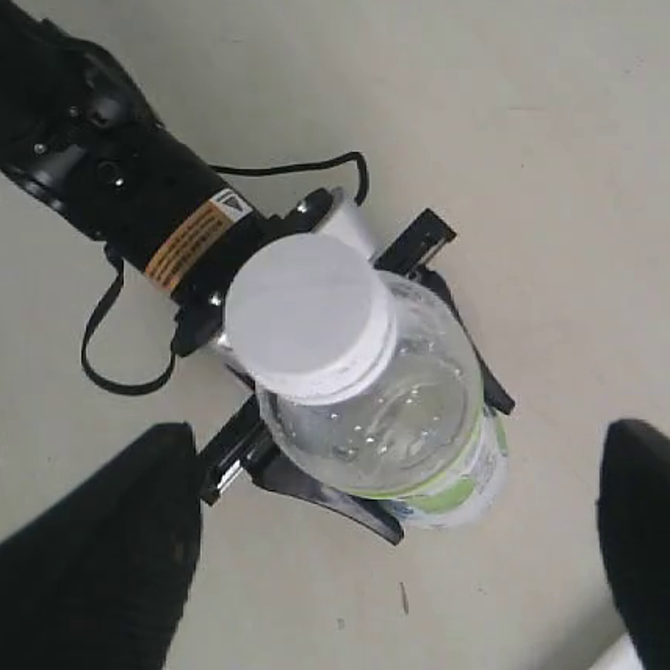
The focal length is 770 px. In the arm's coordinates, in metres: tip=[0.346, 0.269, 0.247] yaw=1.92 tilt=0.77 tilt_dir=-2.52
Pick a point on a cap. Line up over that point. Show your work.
Cap: at (310, 312)
Going straight down, the gripper lands at: (528, 543)
Offset right in the picture ~ -0.032 m
Offset up in the picture ~ 0.044 m
Picture right, in the arm's axes = (cos(yaw), sin(yaw)) = (cos(1.92), sin(1.92)) = (-0.342, 0.940)
Picture up, in the arm's axes = (-sin(yaw), cos(yaw)) = (-0.940, -0.342)
Move = offset right * picture right + offset up * picture up = -0.032 * (-0.342, 0.940) + 0.044 * (-0.940, -0.342) = (-0.030, -0.045) m
Goal = tip + move = (0.346, 0.269) + (-0.030, -0.045) = (0.316, 0.224) m
Length of the move = sqrt((-0.030)**2 + (-0.045)**2) = 0.054 m
Lined up already (within 0.02 m)? 0.054 >= 0.02, so no
